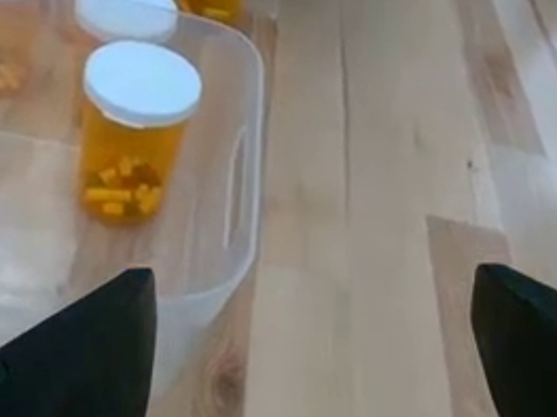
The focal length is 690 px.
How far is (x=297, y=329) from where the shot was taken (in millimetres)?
289

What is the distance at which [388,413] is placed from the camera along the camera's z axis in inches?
10.83

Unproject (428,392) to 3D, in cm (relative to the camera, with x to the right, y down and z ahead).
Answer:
(6.2, 7.6, 28.8)

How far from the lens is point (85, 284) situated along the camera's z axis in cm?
27.4

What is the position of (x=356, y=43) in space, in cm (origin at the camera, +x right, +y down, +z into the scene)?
(5.2, -11.0, 45.3)

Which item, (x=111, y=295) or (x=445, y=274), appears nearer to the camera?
(x=111, y=295)

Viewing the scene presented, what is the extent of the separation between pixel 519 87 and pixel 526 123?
0.04m

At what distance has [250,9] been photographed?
0.45 m

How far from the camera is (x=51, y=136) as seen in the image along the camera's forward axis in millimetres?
321

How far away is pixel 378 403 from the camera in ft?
0.91

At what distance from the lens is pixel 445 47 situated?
0.48 m

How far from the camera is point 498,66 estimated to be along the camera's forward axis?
1.597 feet

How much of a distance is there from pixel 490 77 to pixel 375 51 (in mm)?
84

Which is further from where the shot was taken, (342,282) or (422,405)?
(342,282)

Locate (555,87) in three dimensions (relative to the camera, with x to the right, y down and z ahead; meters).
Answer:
(0.197, -0.086, 0.488)

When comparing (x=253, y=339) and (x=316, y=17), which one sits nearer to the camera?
(x=253, y=339)

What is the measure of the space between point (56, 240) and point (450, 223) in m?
0.20

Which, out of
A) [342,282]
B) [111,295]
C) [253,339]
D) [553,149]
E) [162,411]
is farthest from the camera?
[553,149]

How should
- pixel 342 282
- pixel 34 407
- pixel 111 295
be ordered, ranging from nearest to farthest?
pixel 34 407 → pixel 111 295 → pixel 342 282

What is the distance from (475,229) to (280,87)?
5.31 inches

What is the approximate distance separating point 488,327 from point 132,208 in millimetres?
213

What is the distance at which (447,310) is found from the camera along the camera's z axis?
1.052 ft

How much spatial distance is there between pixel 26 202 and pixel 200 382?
0.358ft
